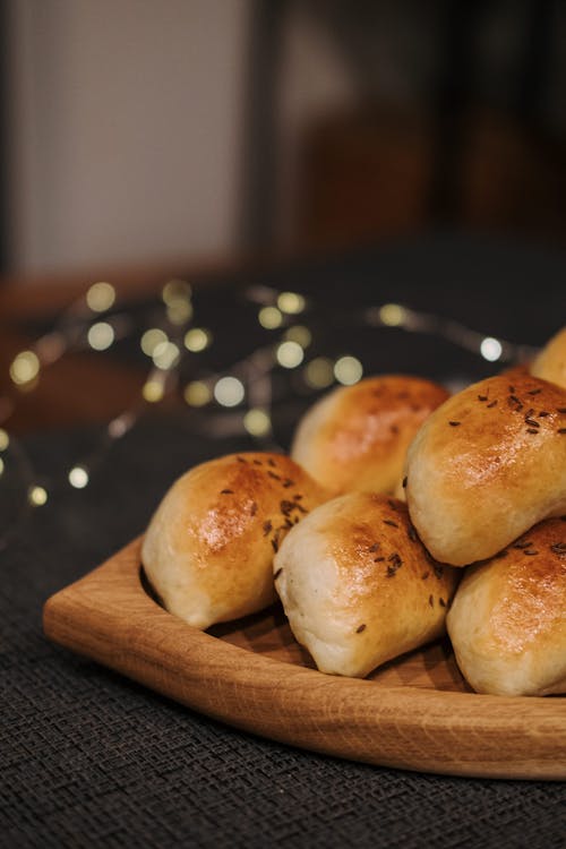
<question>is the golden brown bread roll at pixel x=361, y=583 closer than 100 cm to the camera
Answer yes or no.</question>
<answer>yes</answer>
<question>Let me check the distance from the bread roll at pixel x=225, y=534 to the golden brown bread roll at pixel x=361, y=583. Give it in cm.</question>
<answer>Somewhere around 5.5 cm.</answer>
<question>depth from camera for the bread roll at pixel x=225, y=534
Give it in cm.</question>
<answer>It's roughly 59.7 cm from the lens.</answer>
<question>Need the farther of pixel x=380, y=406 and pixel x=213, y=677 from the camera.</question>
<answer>Looks like pixel x=380, y=406.</answer>
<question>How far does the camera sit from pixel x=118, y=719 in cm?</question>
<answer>Maybe 59.3 cm.</answer>
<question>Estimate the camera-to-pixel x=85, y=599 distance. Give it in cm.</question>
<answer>About 60.9 cm.</answer>
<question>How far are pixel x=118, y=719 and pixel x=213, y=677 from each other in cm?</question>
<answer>They're about 4.7 cm apart.</answer>
